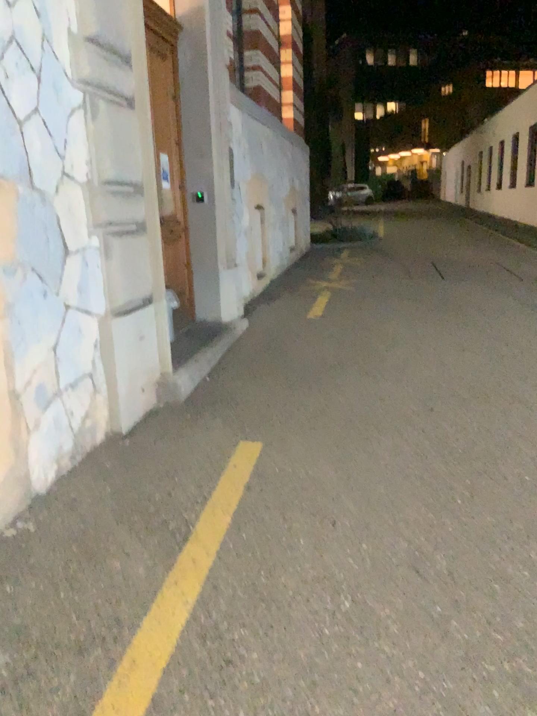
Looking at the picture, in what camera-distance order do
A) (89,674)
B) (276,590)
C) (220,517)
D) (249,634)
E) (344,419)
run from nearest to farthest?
1. (89,674)
2. (249,634)
3. (276,590)
4. (220,517)
5. (344,419)

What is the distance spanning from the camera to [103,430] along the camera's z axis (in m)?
3.58

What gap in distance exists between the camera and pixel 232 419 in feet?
12.8

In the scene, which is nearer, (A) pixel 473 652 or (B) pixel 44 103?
(A) pixel 473 652

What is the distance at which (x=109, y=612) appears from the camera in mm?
2141

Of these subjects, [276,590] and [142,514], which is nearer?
[276,590]

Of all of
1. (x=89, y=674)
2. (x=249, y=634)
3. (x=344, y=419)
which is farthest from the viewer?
(x=344, y=419)

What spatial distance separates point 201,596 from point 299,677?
525mm

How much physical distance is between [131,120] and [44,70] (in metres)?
0.82

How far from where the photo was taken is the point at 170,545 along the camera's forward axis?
253cm

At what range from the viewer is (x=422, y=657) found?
6.36 ft

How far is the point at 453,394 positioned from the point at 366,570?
2.18 meters

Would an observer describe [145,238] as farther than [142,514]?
Yes

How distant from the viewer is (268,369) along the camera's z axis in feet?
15.8

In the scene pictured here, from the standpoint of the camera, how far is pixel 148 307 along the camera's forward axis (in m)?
4.18

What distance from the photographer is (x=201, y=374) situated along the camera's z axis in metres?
4.67

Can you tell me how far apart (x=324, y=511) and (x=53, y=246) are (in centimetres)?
191

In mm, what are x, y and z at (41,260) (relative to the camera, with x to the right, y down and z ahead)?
(-1125, -449, 2969)

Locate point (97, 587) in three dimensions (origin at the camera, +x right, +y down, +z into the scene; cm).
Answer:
(-65, 91, 228)

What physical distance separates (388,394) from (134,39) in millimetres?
2898

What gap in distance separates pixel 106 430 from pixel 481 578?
226 cm

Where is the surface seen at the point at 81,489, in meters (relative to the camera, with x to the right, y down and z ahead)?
(-0.94, 0.70, 3.00)

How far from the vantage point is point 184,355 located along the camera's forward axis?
4.94 metres
